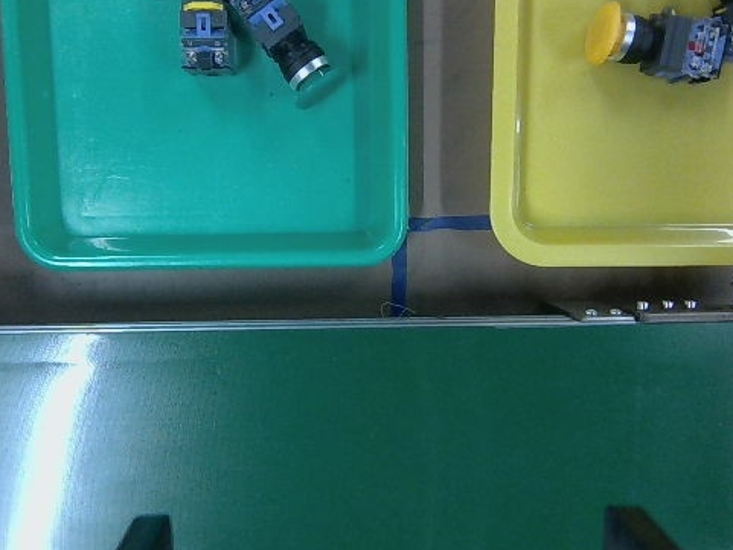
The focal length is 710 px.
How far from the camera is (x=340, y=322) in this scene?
43.0 cm

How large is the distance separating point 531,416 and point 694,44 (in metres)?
0.248

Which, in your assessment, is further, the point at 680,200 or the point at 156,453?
the point at 680,200

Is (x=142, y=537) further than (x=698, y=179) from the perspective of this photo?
No

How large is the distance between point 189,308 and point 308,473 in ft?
0.460

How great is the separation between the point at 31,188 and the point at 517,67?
319 mm

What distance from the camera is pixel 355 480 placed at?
43.0 centimetres

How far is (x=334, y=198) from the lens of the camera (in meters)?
0.473

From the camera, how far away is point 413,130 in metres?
0.471

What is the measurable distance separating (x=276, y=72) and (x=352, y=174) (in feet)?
0.273

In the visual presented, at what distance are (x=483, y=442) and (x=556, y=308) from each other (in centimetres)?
10.0

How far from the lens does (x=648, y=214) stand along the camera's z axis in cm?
48.4

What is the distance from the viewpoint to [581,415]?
0.429 meters

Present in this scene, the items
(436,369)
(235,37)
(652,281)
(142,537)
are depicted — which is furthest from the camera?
(652,281)

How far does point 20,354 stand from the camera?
1.347 ft

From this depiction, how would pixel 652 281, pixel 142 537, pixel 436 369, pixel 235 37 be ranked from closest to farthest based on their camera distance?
1. pixel 142 537
2. pixel 436 369
3. pixel 235 37
4. pixel 652 281

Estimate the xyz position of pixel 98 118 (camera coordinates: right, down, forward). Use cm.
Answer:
(-17.7, -10.4, 45.9)

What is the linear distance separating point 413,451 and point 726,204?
0.877 ft

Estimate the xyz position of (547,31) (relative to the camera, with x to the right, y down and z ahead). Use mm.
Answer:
(117, -158, 465)

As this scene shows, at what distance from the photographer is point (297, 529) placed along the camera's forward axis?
0.433 m

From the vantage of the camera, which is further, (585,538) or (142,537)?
(585,538)

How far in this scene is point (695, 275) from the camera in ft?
1.616

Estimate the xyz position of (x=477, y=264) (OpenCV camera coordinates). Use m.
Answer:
(0.075, -0.007, 0.485)
